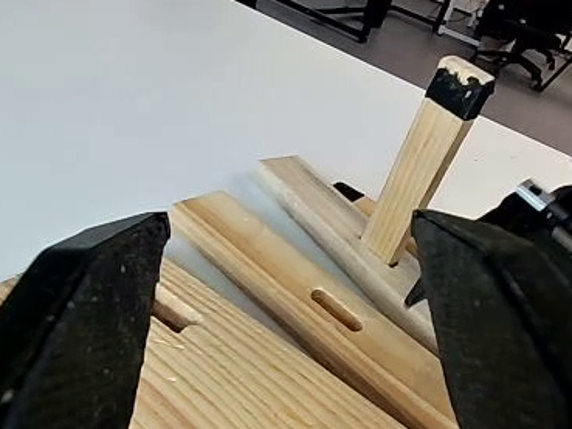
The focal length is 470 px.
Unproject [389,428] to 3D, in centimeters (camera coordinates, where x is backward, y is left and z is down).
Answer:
(-19.8, -4.2, 8.7)

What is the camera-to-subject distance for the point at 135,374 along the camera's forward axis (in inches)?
3.41

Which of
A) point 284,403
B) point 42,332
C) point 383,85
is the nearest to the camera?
point 42,332

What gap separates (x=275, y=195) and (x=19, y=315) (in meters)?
0.279

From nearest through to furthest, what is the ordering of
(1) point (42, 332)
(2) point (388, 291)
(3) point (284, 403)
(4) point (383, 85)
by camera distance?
(1) point (42, 332) < (3) point (284, 403) < (2) point (388, 291) < (4) point (383, 85)

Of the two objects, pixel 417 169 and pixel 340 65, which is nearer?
pixel 417 169

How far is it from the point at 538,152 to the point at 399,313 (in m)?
0.409

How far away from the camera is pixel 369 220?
0.311 meters

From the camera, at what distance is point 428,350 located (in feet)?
0.778

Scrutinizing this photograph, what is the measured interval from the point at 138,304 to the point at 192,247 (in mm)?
180

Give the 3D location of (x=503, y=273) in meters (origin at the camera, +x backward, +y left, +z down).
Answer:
(-0.067, -0.031, 0.008)

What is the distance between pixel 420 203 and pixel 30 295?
8.85 inches

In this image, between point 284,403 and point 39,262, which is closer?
point 39,262

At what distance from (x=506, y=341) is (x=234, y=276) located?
0.629 feet

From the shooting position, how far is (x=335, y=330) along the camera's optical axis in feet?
0.747

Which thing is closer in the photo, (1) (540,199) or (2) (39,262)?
(2) (39,262)

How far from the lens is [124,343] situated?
0.265 ft

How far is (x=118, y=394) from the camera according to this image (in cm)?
7.9

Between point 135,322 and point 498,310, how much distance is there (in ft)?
0.199

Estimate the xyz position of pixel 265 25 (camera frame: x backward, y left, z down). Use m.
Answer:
(-0.697, 0.030, -0.287)

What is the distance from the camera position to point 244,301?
0.804ft

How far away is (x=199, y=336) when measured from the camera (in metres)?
0.205

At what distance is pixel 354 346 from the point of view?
224 mm
